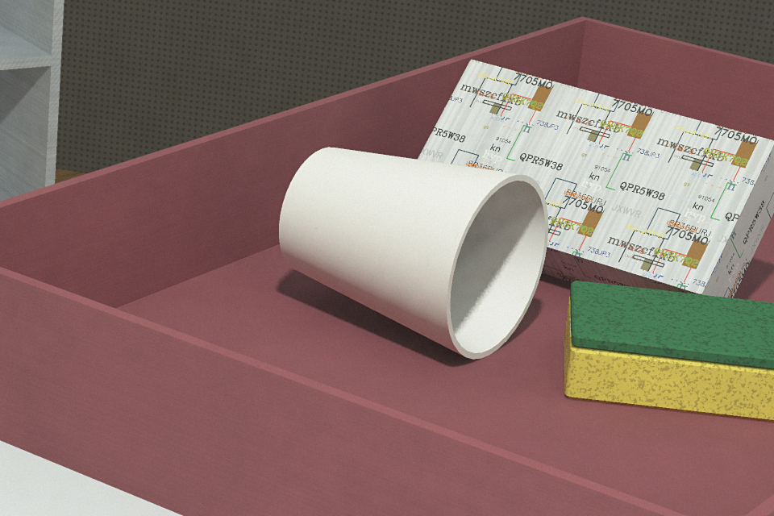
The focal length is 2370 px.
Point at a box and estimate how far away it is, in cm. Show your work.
Pixel: (617, 180)
Edge pixels: (424, 144), (762, 235)
Span in pixels = √((762 - 424)² + (235 - 144)²) = 350 px
True span ≈ 18.8 cm
Distance = focal length · true span / span in pixels = 2370 · 18.8 / 350 = 127.3 cm
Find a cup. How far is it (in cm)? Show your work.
Pixel: (415, 240)
Edge pixels: (300, 168), (536, 286)
Span in pixels = √((536 - 300)² + (286 - 168)²) = 264 px
True span ≈ 13.0 cm
Distance = focal length · true span / span in pixels = 2370 · 13.0 / 264 = 116.7 cm
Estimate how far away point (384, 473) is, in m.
0.896
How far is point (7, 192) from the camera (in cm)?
254.0
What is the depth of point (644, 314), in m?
1.124
